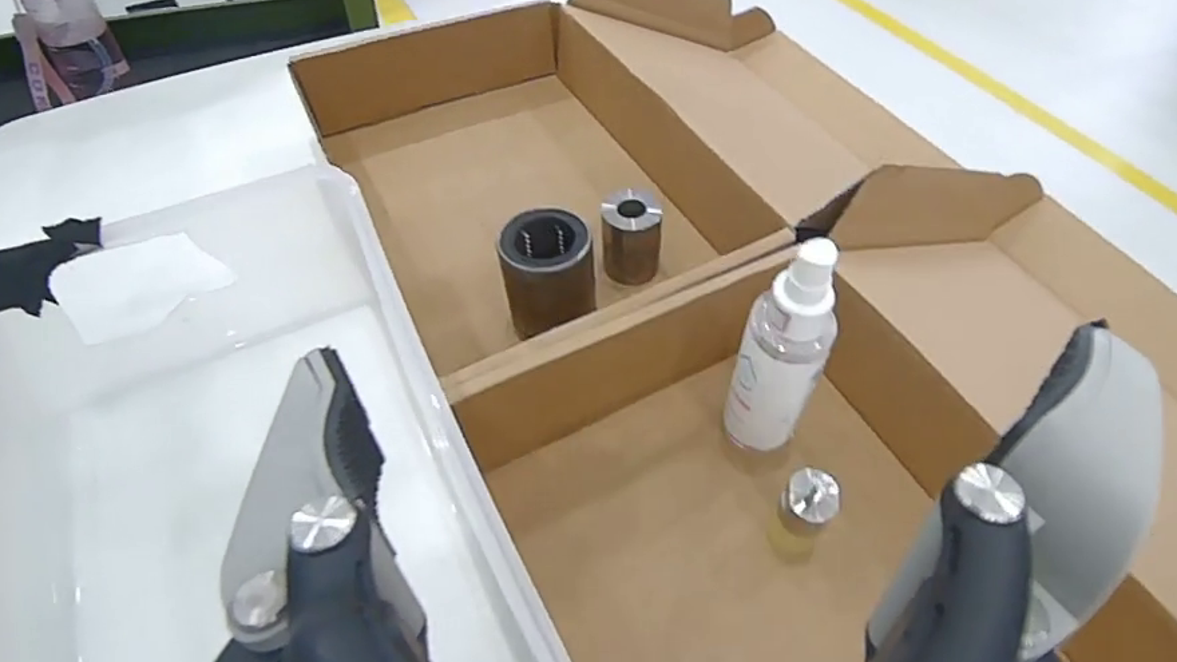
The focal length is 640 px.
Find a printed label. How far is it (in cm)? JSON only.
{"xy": [759, 387], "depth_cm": 30.7}
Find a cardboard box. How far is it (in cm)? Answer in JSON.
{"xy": [625, 557], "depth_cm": 31.1}
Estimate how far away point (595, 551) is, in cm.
31.2
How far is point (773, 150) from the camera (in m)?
0.459
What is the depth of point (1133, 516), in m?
0.081
